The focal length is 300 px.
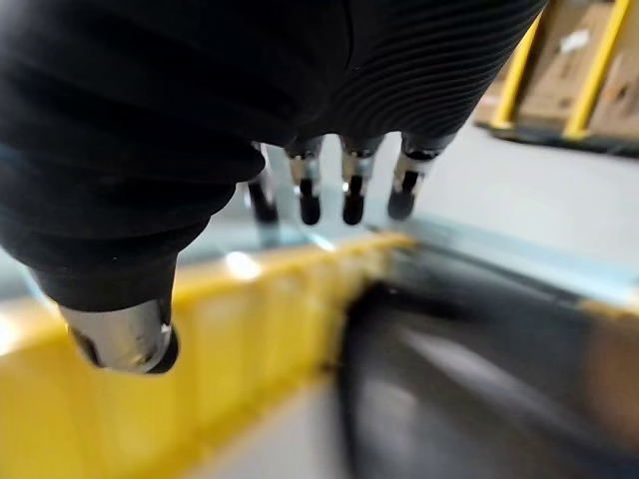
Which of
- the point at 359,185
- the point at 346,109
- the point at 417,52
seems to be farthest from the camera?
the point at 359,185

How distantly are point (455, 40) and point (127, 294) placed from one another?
3.70 inches

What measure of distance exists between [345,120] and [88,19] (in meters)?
0.077

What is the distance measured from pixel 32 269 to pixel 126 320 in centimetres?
2.3

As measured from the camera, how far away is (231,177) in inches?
2.55

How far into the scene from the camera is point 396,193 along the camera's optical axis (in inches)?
6.40

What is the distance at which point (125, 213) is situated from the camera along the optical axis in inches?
2.06

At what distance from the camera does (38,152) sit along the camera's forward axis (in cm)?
4.4

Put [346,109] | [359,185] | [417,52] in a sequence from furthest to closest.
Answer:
[359,185] > [346,109] > [417,52]

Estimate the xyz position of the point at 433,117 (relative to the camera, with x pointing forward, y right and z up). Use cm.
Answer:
(9.7, 3.8, 4.3)

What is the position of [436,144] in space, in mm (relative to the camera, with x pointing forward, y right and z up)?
(111, 45, 40)

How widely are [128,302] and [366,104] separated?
0.087m

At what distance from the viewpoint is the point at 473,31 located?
0.207ft

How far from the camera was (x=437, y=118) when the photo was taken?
3.81 inches

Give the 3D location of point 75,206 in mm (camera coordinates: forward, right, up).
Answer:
(49, -39, 7)

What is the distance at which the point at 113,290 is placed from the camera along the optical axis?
68 millimetres

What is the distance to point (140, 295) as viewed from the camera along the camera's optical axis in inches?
2.93

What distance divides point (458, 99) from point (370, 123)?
0.088ft

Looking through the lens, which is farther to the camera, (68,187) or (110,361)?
(110,361)

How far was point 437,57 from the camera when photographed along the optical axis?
74 millimetres

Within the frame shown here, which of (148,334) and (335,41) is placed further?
(148,334)

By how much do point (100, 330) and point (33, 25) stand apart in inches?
2.59

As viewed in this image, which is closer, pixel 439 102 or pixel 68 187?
pixel 68 187
